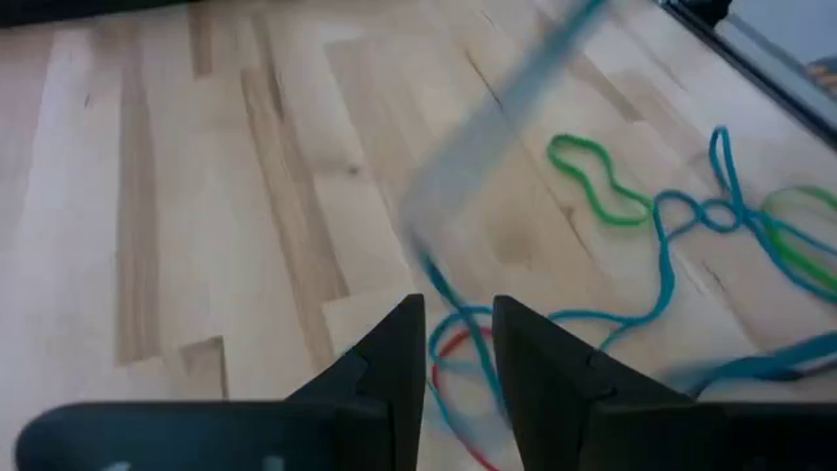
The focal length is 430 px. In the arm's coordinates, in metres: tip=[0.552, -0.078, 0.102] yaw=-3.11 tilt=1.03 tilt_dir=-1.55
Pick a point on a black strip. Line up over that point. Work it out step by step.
Black strip: pixel (794, 106)
Going straight down, the gripper lands at: (446, 406)
Offset right in the picture ≈ 0.236 m
Offset up in the picture ≈ 0.190 m
Picture right, in the arm's axes = (cos(yaw), sin(yaw)) = (cos(-3.11), sin(-3.11)) = (-1.000, -0.032)
Picture up, in the arm's axes = (-sin(yaw), cos(yaw)) = (0.032, -1.000)
Move = offset right × picture right + offset up × picture up = 0.236 × (-1.000, -0.032) + 0.190 × (0.032, -1.000) = (-0.230, -0.198) m
New position = tip + move = (0.552, -0.078) + (-0.230, -0.198) = (0.322, -0.276) m
Distance to move = √((-0.230)² + (-0.198)²) = 0.303 m
Lined up before the move (within 0.02 m)? 0.303 ≥ 0.02, so no
